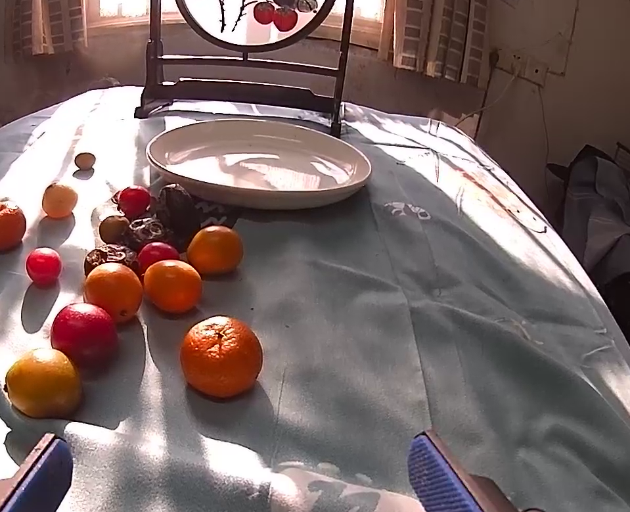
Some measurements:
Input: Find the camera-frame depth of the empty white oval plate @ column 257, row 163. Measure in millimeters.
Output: 496 mm.
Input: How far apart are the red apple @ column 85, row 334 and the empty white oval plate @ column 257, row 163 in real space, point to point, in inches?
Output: 13.6 in.
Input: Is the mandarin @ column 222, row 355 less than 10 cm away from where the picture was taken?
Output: No.
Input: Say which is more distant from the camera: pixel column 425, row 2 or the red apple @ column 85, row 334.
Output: Pixel column 425, row 2.
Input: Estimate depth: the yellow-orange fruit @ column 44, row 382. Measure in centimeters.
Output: 15.8 cm.
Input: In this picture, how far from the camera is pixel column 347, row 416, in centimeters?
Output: 20.8 cm.
